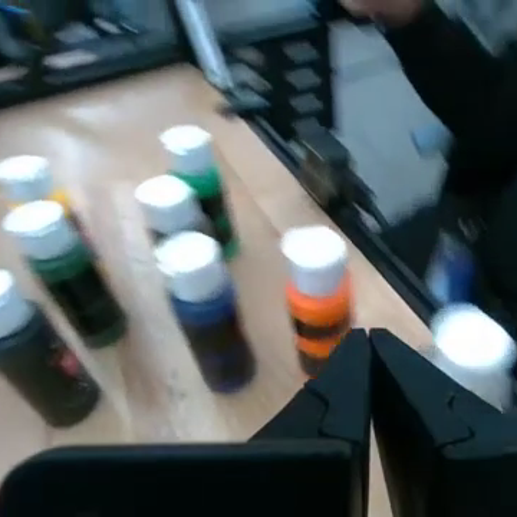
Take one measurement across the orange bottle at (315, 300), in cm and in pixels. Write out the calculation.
Actual span ≈ 3.1 cm
Endpoints: (287, 304), (351, 297)
Span in the image = √((351 − 287)² + (304 − 297)²) = 64 px
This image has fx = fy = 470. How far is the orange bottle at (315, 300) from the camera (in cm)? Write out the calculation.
Depth = focal length × actual span / span in the image = 470 × 3.1 / 64 = 22.8 cm
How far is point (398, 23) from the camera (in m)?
0.670
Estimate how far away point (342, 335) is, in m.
0.241
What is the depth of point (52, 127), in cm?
56.4
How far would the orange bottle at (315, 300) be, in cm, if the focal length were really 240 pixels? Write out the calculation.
Depth = focal length × actual span / span in the image = 240 × 3.1 / 64 = 11.6 cm
